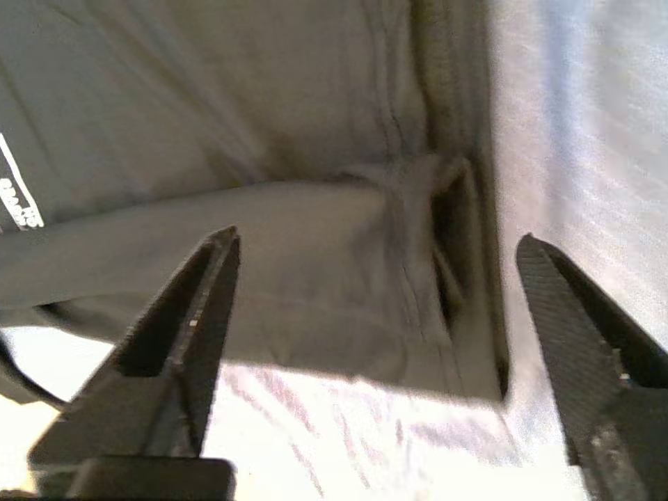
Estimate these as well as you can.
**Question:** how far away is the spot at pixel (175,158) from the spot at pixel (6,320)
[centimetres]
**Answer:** Approx. 26.1 cm.

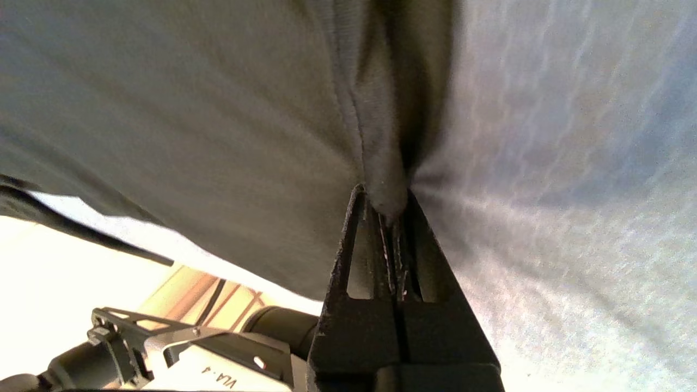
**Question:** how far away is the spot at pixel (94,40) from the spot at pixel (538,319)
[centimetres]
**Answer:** Approx. 20.5 cm.

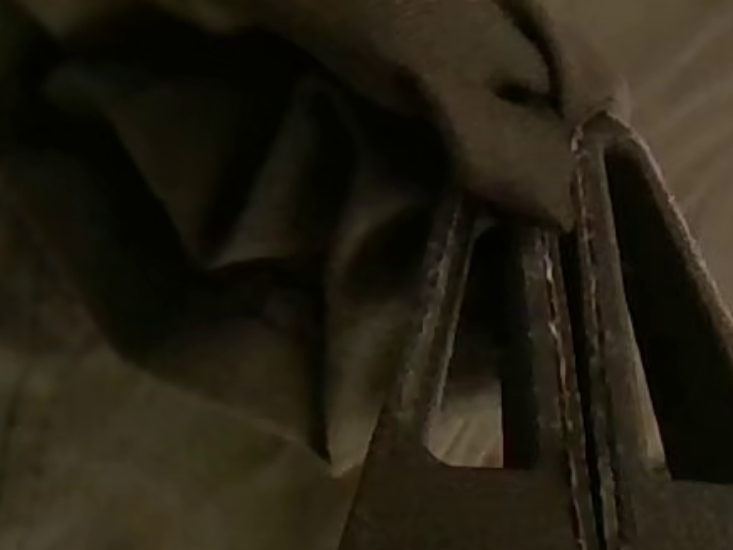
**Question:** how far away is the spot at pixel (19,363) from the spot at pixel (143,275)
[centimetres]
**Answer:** Approx. 2.1 cm.

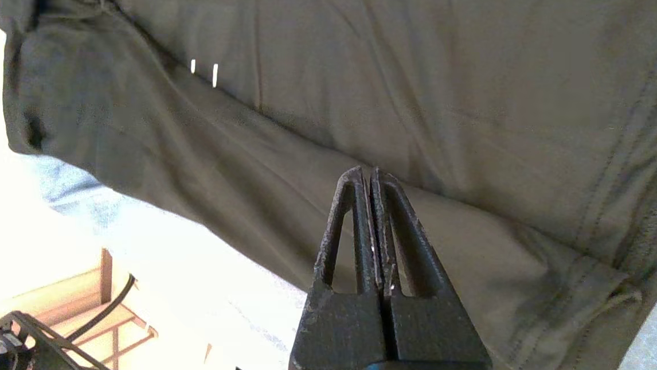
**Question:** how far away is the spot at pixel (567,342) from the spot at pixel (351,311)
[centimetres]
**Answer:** Approx. 15.5 cm.

